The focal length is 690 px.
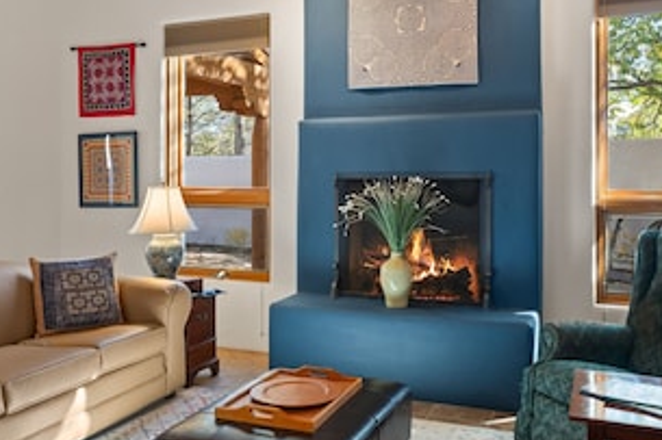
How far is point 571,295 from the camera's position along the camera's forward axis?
413cm

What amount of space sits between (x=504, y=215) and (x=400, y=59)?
121 cm

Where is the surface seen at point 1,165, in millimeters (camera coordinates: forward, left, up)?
(5437, 2639, 441)

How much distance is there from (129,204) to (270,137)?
1.35 m

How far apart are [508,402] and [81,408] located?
2.13 meters

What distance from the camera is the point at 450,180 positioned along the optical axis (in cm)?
419

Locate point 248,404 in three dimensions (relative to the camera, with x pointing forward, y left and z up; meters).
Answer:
(2.44, 0.29, -0.64)

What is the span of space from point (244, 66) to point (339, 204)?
54.6 inches

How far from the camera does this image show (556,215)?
4.14 m

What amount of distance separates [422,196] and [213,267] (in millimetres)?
1830

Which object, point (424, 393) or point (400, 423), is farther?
point (424, 393)

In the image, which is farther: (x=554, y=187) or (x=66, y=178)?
(x=66, y=178)

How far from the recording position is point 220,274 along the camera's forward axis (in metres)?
5.16

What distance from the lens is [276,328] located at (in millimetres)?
4139

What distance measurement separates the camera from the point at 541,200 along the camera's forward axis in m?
4.05

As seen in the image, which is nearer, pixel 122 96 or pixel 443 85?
pixel 443 85

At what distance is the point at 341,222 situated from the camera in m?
4.43

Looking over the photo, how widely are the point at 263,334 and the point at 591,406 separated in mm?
3036

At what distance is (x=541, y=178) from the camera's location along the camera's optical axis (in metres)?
4.03

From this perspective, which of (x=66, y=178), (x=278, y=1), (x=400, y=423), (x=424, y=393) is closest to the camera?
(x=400, y=423)

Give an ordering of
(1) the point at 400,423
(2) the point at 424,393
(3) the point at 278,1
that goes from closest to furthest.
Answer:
(1) the point at 400,423 → (2) the point at 424,393 → (3) the point at 278,1

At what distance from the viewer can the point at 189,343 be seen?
4.12 metres

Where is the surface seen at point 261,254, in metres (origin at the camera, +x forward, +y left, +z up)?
(5.08, 0.51, -0.25)
